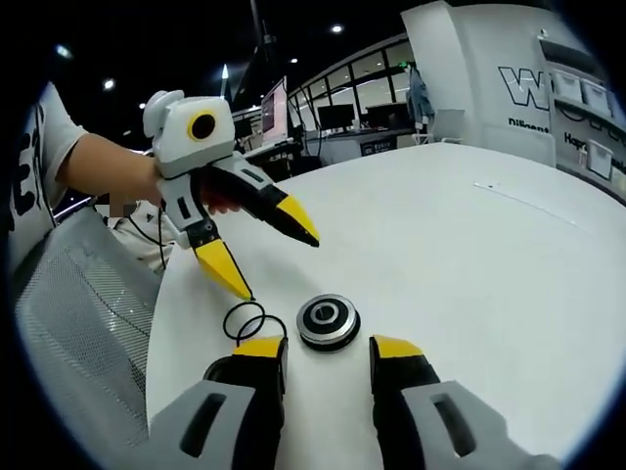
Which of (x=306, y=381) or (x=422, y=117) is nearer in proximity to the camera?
(x=306, y=381)

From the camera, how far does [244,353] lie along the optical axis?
8.2 cm

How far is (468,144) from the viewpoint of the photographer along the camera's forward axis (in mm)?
1579

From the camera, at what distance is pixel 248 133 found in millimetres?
3074

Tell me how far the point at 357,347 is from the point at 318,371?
0.102 ft

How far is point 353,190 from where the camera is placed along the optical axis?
0.396m

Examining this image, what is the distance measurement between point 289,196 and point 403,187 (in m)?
0.269

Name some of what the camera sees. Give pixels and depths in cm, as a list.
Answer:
- wheel (329,321): 12.6 cm

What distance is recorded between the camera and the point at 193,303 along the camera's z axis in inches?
7.72

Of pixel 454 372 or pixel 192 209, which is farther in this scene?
pixel 192 209

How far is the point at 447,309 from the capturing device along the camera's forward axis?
0.129m

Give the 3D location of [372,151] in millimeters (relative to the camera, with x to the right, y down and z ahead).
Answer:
(523, -930, 1985)

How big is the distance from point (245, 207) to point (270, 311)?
0.099 m

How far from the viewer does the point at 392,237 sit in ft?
0.752

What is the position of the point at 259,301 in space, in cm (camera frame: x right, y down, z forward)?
(-5.9, 5.8, 18.4)

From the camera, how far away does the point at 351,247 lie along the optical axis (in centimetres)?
22.9

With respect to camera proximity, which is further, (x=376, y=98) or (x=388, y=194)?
(x=376, y=98)

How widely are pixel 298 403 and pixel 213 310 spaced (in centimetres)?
13.1
